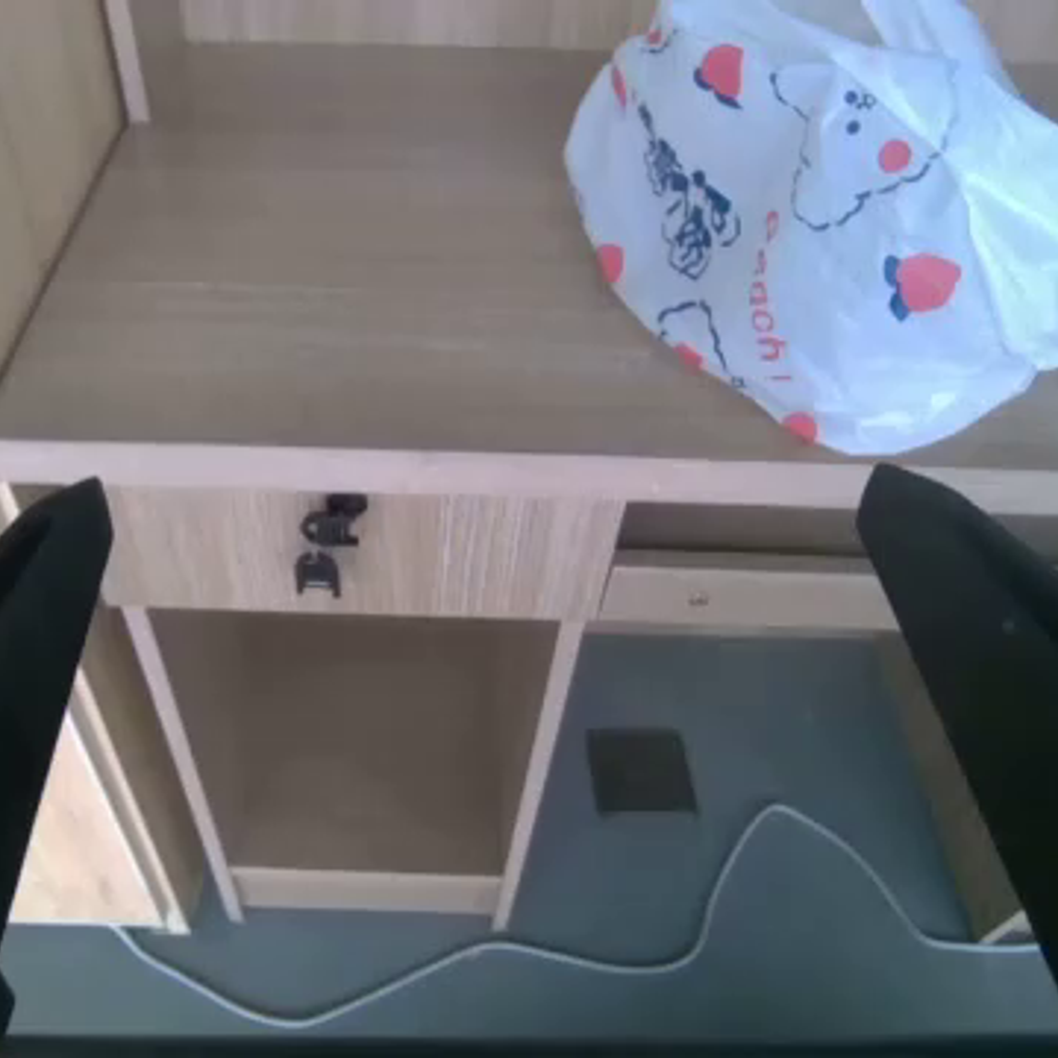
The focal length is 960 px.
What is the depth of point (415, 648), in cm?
106.6
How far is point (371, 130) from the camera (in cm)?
65.7
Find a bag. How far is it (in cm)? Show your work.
Position in the image: (877, 245)
Edges: (723, 377), (1002, 74)
Apparent span = √((1002 − 723)² + (377 − 74)²) = 412 px
Physical span ≈ 16.0 cm
Distance = focal length × physical span / apparent span = 960 × 16.0 / 412 = 37.3 cm
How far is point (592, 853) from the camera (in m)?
1.054
